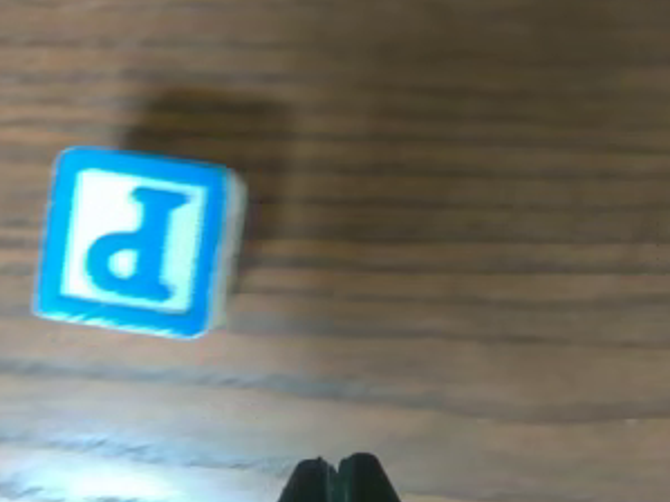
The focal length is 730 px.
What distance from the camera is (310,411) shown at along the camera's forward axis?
15.6cm

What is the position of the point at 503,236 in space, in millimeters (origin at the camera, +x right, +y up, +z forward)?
(36, 3, 157)

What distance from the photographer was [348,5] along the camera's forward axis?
0.508 ft

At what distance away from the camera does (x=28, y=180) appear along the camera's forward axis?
0.153m

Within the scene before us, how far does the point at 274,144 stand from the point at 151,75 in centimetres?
3.0

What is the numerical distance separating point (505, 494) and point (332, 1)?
0.112 m

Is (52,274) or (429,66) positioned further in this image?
(429,66)

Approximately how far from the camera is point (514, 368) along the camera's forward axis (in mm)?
157

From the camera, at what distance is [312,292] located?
0.155 m

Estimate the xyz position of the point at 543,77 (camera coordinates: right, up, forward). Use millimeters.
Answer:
(45, 37, 157)

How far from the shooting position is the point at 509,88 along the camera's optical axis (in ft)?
0.513

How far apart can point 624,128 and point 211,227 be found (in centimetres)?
9.3

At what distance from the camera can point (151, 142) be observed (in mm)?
154

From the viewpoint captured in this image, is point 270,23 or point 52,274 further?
point 270,23

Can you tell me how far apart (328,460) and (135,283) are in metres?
0.060

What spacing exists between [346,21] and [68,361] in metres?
0.094

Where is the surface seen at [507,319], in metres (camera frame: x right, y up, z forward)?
(0.037, -0.015, 0.157)

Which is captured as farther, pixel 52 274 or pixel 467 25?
pixel 467 25

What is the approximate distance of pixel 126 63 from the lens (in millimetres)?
153

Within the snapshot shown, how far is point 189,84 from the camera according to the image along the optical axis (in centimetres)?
15.4

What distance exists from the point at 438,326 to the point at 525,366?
0.021 metres
